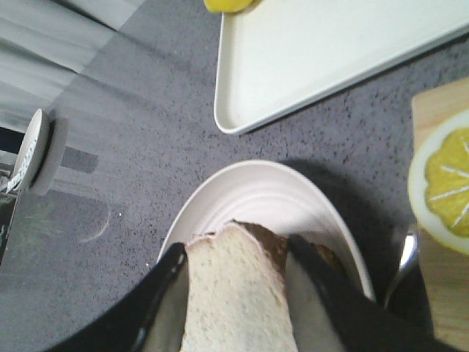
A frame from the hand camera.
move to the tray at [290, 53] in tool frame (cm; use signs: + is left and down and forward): -3.9, -5.6, 18.5
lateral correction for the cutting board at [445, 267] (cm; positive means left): -7.7
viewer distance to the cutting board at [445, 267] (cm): 13.8
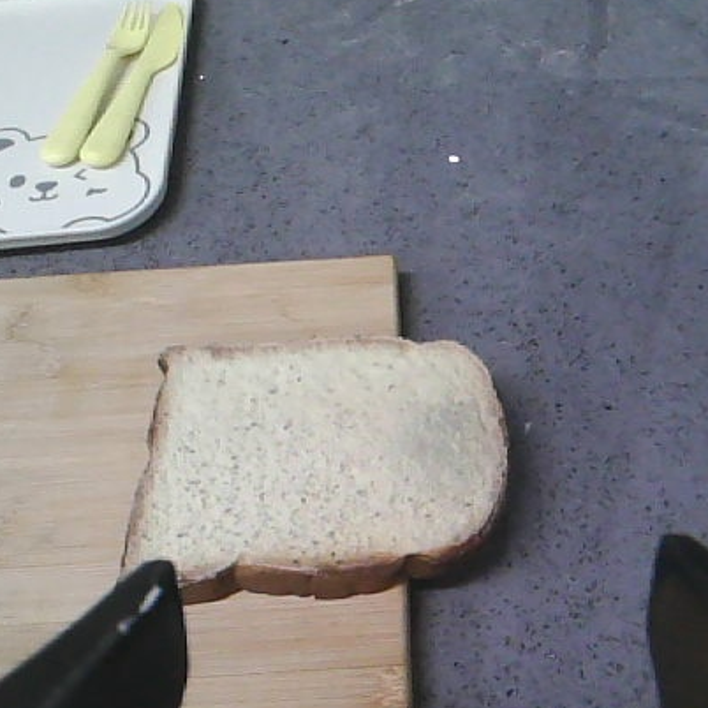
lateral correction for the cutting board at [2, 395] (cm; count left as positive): 17.8
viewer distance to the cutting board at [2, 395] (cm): 37.6
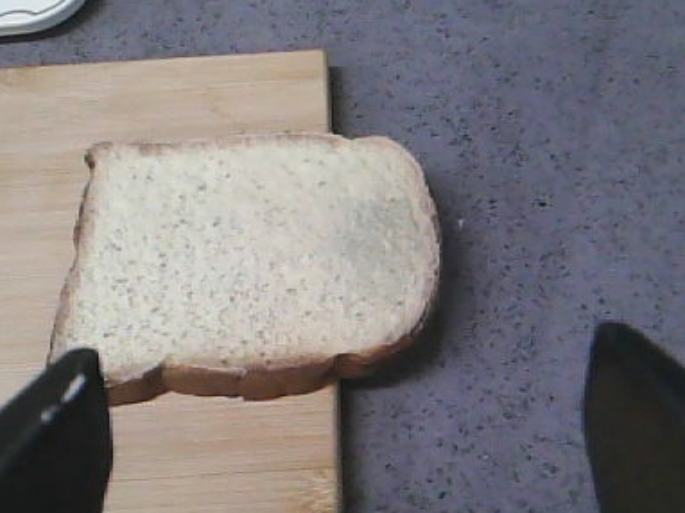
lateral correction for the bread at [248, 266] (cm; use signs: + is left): 3.7
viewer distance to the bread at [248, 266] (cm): 32.4
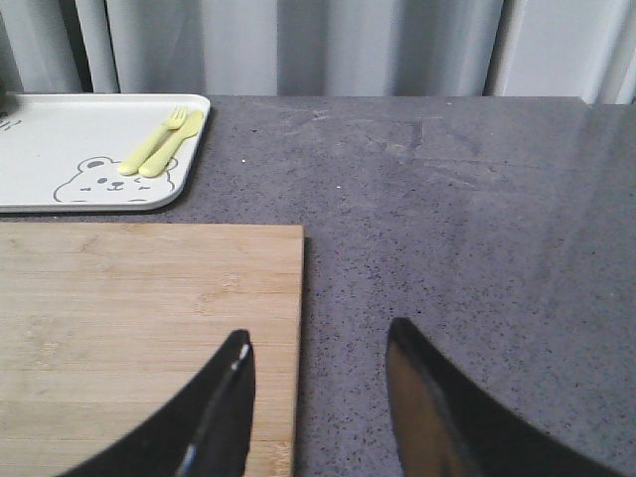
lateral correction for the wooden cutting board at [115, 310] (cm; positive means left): 14.3
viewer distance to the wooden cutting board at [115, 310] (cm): 34.3
